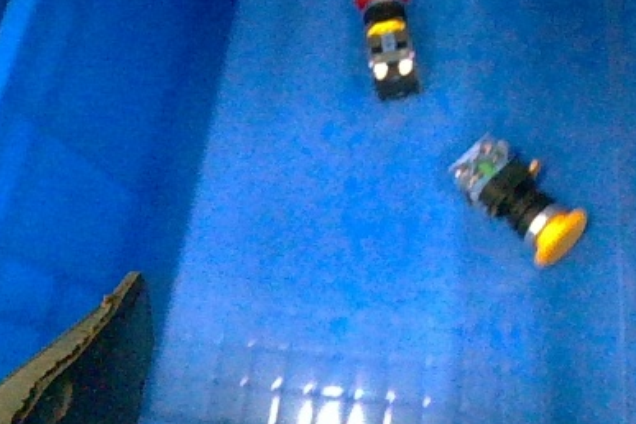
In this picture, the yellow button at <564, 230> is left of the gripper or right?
Looks like right.
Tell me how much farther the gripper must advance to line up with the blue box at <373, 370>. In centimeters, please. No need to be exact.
Roughly 18 cm.
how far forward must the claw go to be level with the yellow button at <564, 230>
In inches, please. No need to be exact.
9 in from the fingertips.
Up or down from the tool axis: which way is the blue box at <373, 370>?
To aim directly at the blue box at <373, 370>, the end effector must shift, in its own frame, down.
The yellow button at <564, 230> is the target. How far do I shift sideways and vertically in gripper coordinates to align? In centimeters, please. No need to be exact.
It's 10 cm to the right and 14 cm down in the gripper's frame.
